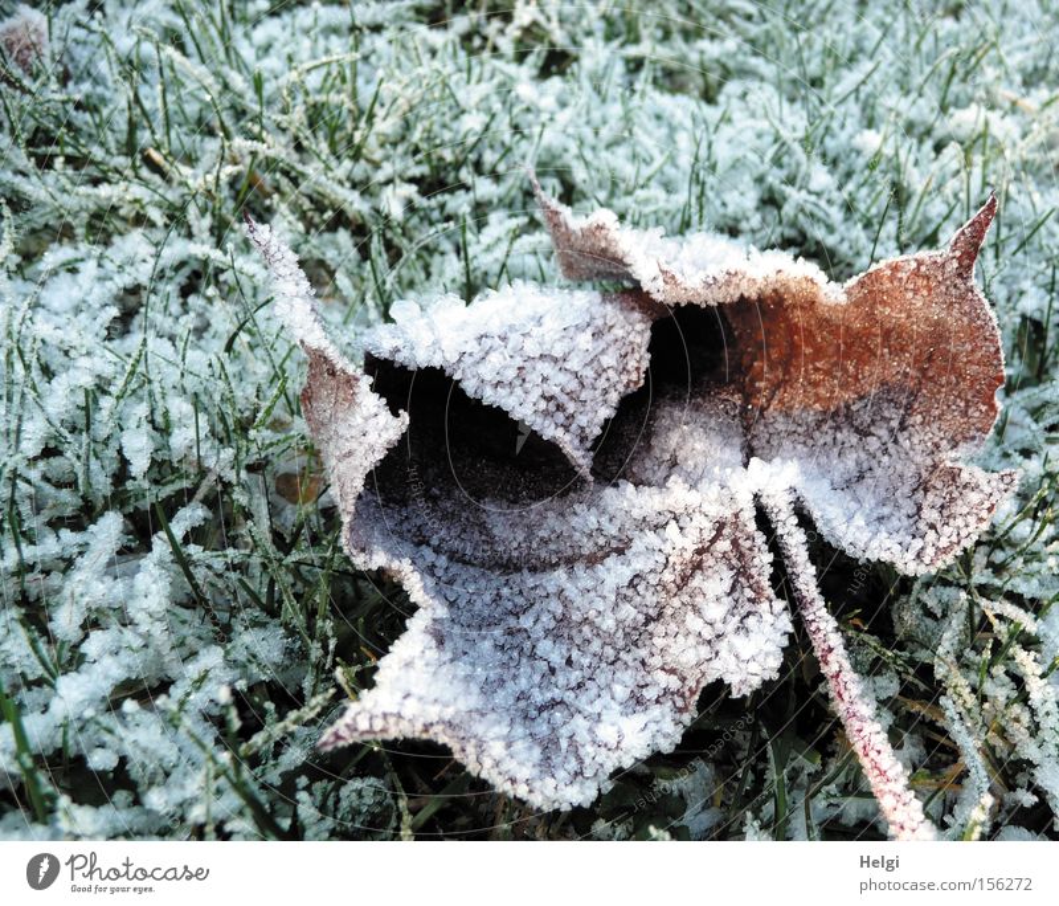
The 3D distance between the leaf stem @ [846, 681] and point [512, 763] comes to 4.8 centimeters.
The leaf stem appears at a camera distance of 19.7 centimeters.
The camera sees point [512, 763] at a depth of 18.7 centimeters.
From the lens, point [117, 468] is about 23.8 centimeters away.
The real-world distance between point [57, 131] and point [117, 468] is approximately 7.4 centimeters.
Checking point [57, 131] against point [581, 399], the farther from the camera turns out to be point [57, 131].
